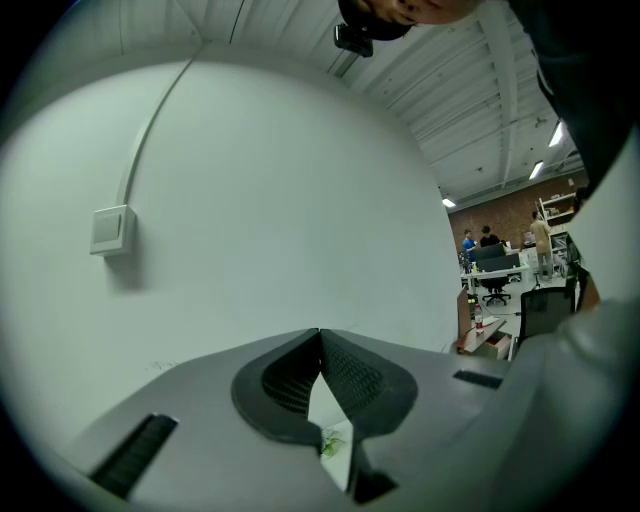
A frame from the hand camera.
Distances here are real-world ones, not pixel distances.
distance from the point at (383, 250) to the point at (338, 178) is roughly 30.4 cm
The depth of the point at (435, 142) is 156.5 cm.
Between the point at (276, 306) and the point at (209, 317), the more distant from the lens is the point at (276, 306).
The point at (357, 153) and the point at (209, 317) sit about 77.0 cm from each other.
